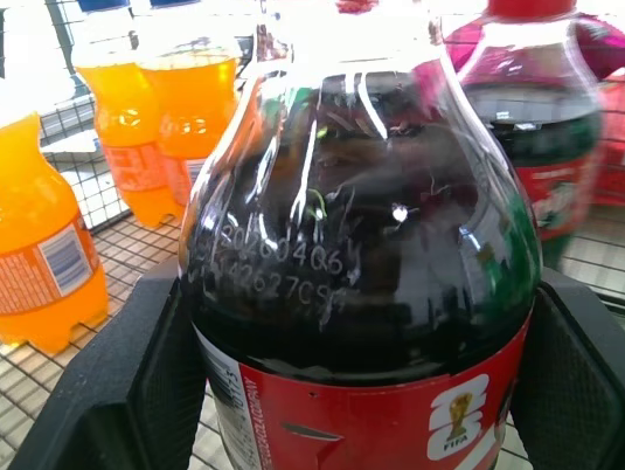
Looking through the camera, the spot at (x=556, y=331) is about 7 cm away.
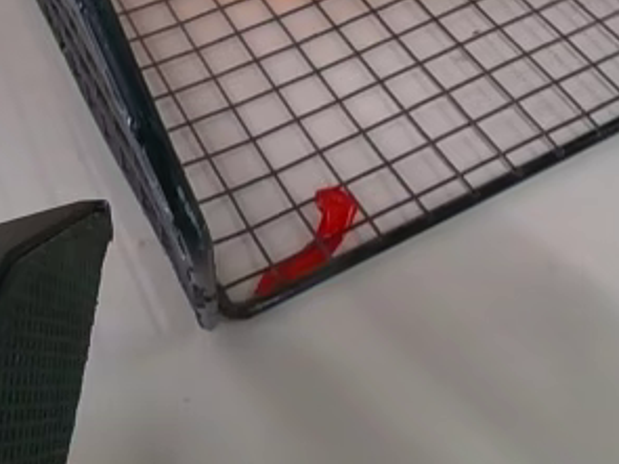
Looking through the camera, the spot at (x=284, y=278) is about 19 cm away.
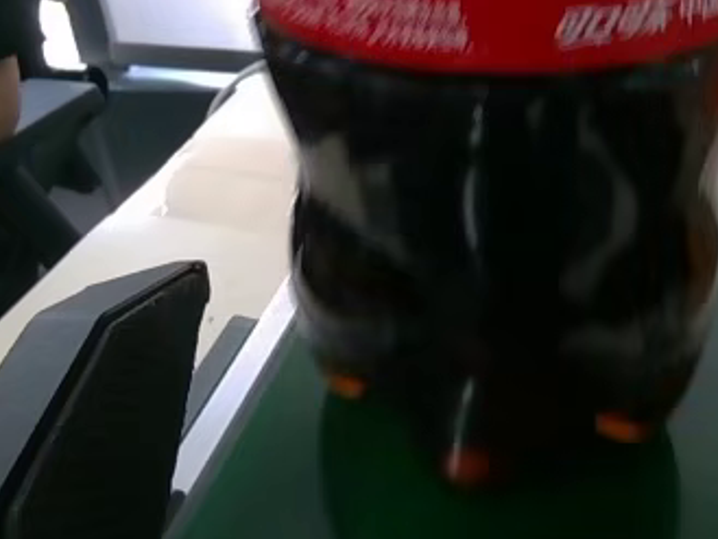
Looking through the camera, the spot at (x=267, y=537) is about 12 cm away.
